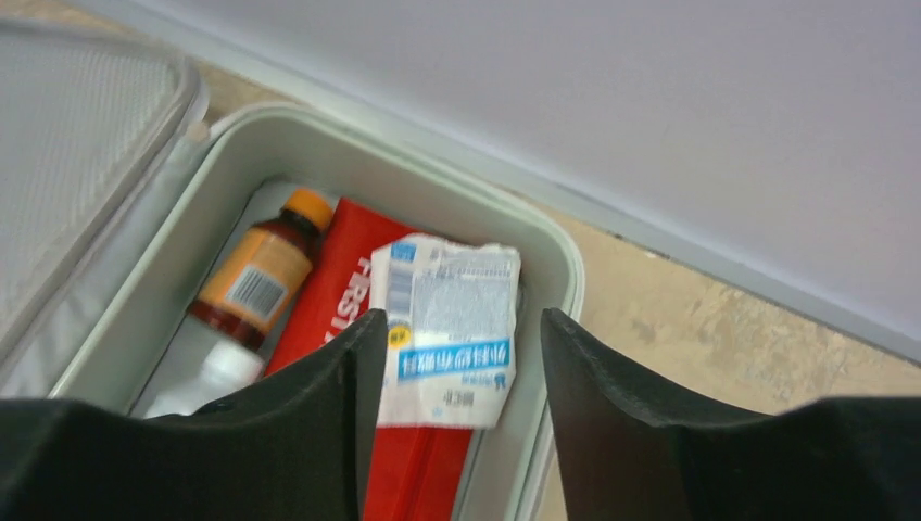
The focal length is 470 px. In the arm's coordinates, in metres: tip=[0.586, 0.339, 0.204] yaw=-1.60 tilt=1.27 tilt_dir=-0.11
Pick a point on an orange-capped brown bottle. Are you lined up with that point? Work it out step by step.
Orange-capped brown bottle: pixel (244, 297)
Where the gripper would land, going straight down: (404, 376)
Gap right in the image ≈ -0.091 m
Gap up in the image ≈ 0.037 m
Image right, in the arm's axes = (cos(yaw), sin(yaw)) = (cos(-1.60), sin(-1.60)) = (-0.029, -1.000)
Image up, in the arm's axes = (-sin(yaw), cos(yaw)) = (1.000, -0.029)
Move = gap right · image right + gap up · image up = -0.091 · (-0.029, -1.000) + 0.037 · (1.000, -0.029) = (0.040, 0.090) m
Goal = tip + move = (0.586, 0.339) + (0.040, 0.090) = (0.626, 0.429) m
Distance to move = √(0.040² + 0.090²) = 0.098 m
Lined up (within 0.02 m)? 0.098 ≥ 0.02, so no
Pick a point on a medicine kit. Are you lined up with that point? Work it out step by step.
Medicine kit: pixel (133, 181)
Where the gripper would land, going straight down: (404, 376)
Gap right in the image ≈ -0.140 m
Gap up in the image ≈ 0.078 m
Image right, in the arm's axes = (cos(yaw), sin(yaw)) = (cos(-1.60), sin(-1.60)) = (-0.029, -1.000)
Image up, in the arm's axes = (-sin(yaw), cos(yaw)) = (1.000, -0.029)
Move = gap right · image right + gap up · image up = -0.140 · (-0.029, -1.000) + 0.078 · (1.000, -0.029) = (0.082, 0.138) m
Goal = tip + move = (0.586, 0.339) + (0.082, 0.138) = (0.668, 0.477) m
Distance to move = √(0.082² + 0.138²) = 0.161 m
Lined up (within 0.02 m)? 0.161 ≥ 0.02, so no
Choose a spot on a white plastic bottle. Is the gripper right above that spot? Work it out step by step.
White plastic bottle: pixel (231, 366)
Where the gripper would land, going straight down: (404, 376)
Gap right in the image ≈ -0.094 m
Gap up in the image ≈ 0.001 m
Image right, in the arm's axes = (cos(yaw), sin(yaw)) = (cos(-1.60), sin(-1.60)) = (-0.029, -1.000)
Image up, in the arm's axes = (-sin(yaw), cos(yaw)) = (1.000, -0.029)
Move = gap right · image right + gap up · image up = -0.094 · (-0.029, -1.000) + 0.001 · (1.000, -0.029) = (0.004, 0.094) m
Goal = tip + move = (0.586, 0.339) + (0.004, 0.094) = (0.590, 0.433) m
Distance to move = √(0.004² + 0.094²) = 0.094 m
Lined up (within 0.02 m)? 0.094 ≥ 0.02, so no
